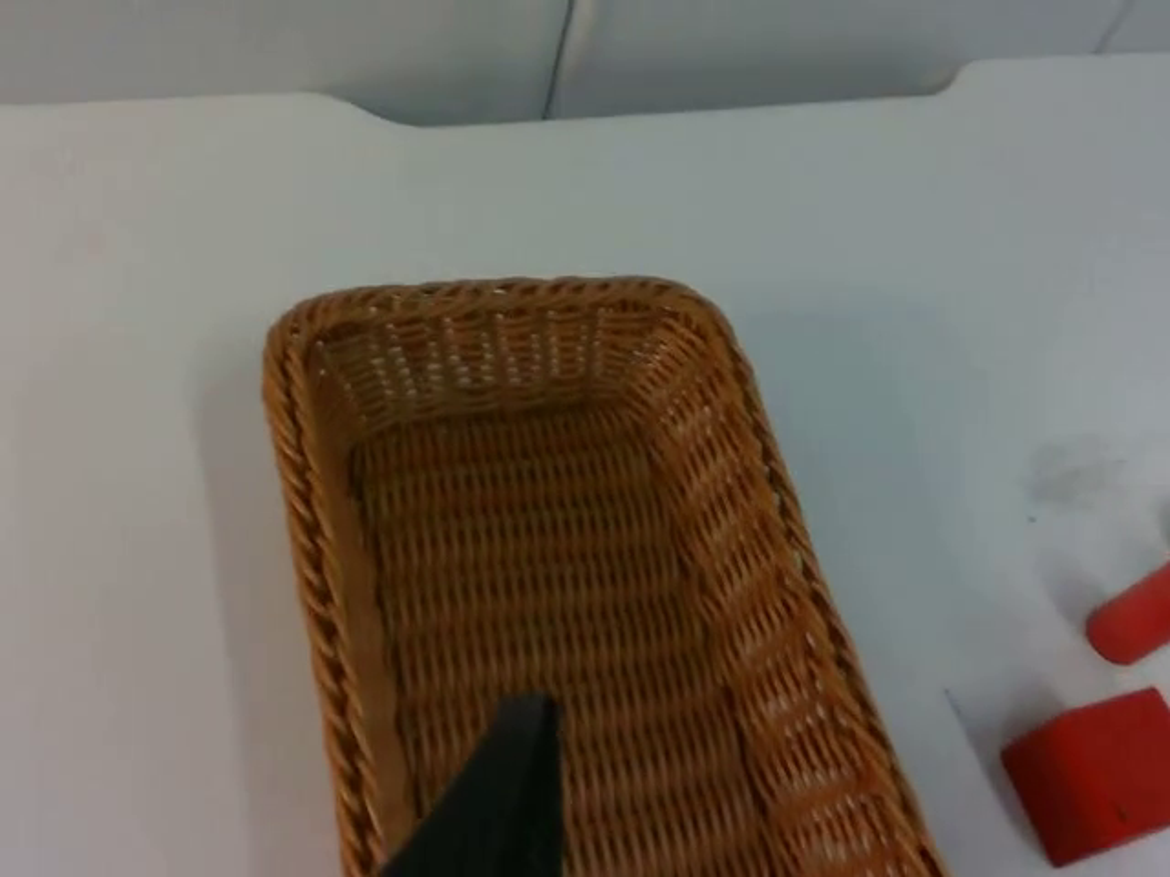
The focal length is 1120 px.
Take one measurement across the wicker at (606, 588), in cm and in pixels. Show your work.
True size ≈ 18.5 cm
Endpoints: (311, 638), (812, 554)
Apparent size = √((812 - 311)² + (638 - 554)²) = 508 px
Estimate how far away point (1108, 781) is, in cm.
41.7
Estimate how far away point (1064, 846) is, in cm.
43.5
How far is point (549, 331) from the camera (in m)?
0.467
